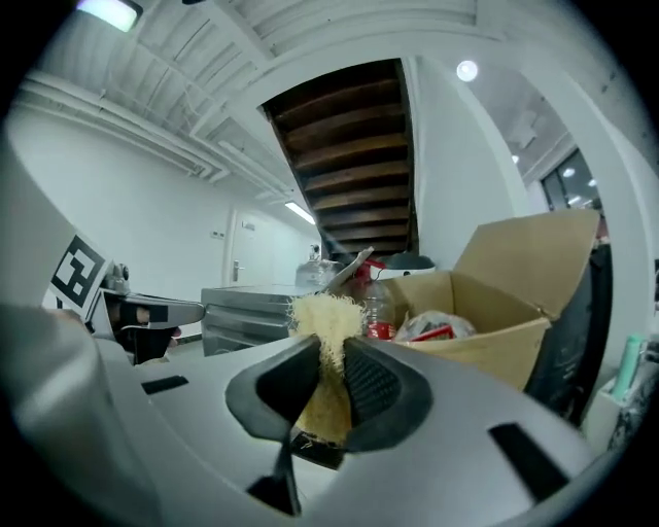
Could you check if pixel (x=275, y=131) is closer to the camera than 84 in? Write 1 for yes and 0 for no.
1
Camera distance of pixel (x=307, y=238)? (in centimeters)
Estimated at 399.8 cm.
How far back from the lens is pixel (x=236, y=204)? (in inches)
Around 88.6 in.
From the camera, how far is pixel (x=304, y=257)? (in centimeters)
It's 391.5 cm away.
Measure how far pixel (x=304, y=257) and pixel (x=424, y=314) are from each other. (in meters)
Around 3.682 m.
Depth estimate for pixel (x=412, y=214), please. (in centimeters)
Depth: 170.9 cm.
